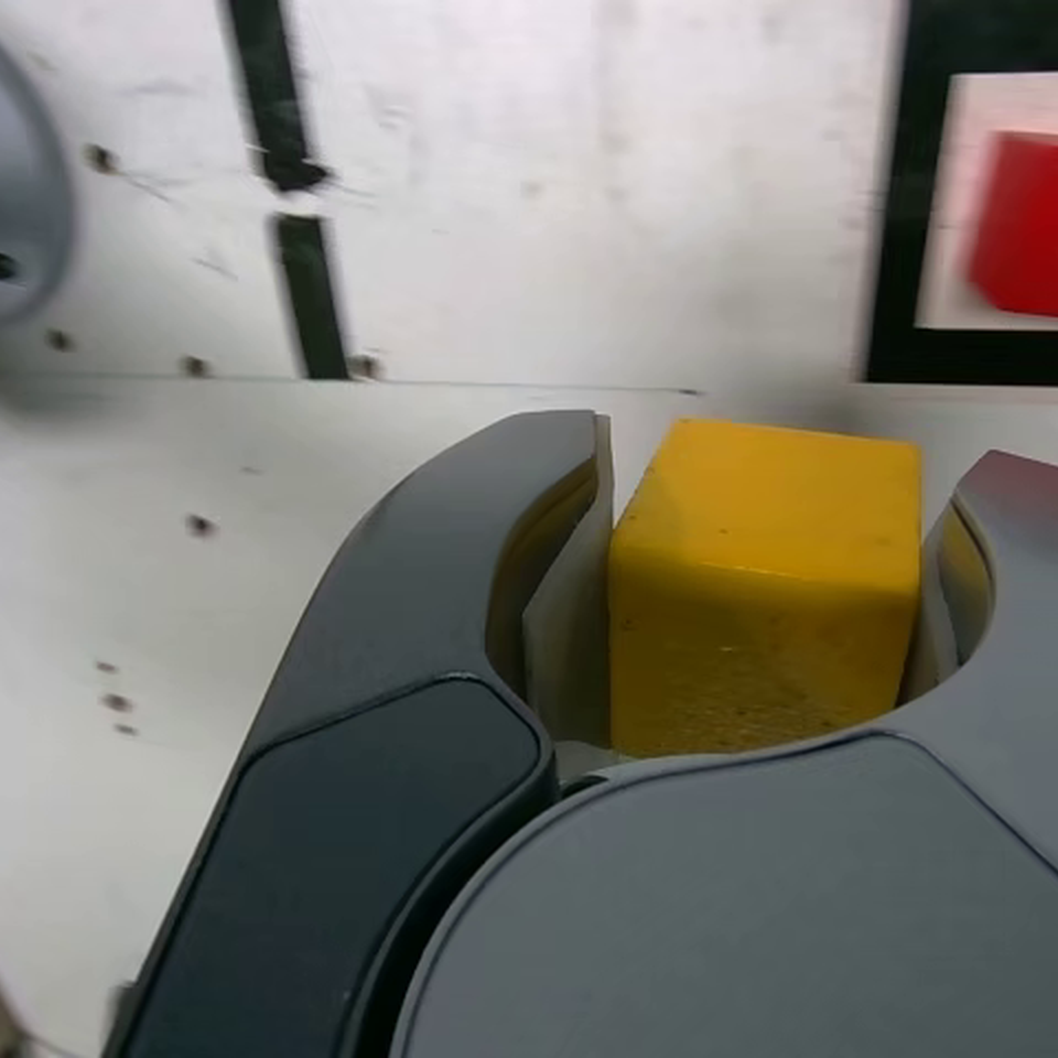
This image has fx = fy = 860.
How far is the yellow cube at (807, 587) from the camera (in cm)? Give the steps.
Actual size ≈ 3.7 cm
Edge pixels: (611, 587), (918, 587)
Size in the image = 918 - 611 = 307 px
Depth = focal length × actual size / size in the image = 860 × 3.7 / 307 = 10.4 cm
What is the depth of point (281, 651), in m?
0.36
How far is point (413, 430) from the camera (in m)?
0.30
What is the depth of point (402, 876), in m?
0.06
